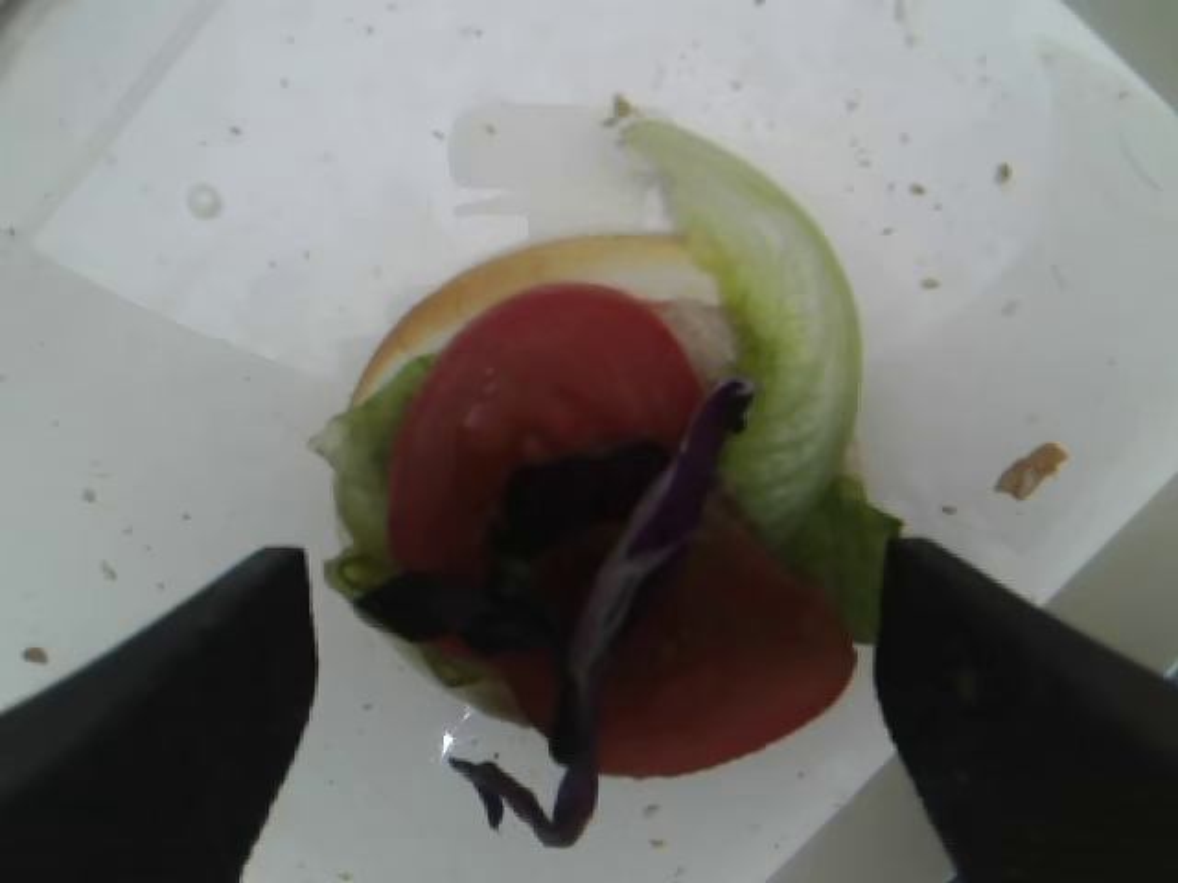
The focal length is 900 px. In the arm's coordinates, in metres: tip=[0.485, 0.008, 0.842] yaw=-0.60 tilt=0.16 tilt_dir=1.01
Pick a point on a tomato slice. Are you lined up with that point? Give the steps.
Tomato slice: at (565, 368)
Spot straight below the gripper: (598, 592)
Gap right in the picture: about -0.005 m
Gap up in the picture: about 0.028 m
Picture right, in the arm's axes = (cos(yaw), sin(yaw)) = (cos(-0.60), sin(-0.60)) = (0.825, -0.565)
Picture up, in the arm's axes = (-sin(yaw), cos(yaw)) = (0.565, 0.825)
Move = gap right * picture right + gap up * picture up = -0.005 * (0.825, -0.565) + 0.028 * (0.565, 0.825) = (0.012, 0.026) m
Goal = tip + move = (0.485, 0.008) + (0.012, 0.026) = (0.497, 0.034) m
Distance to move = sqrt(0.012^2 + 0.026^2) = 0.029 m
Lined up (within 0.02 m)? 0.029 >= 0.02, so no
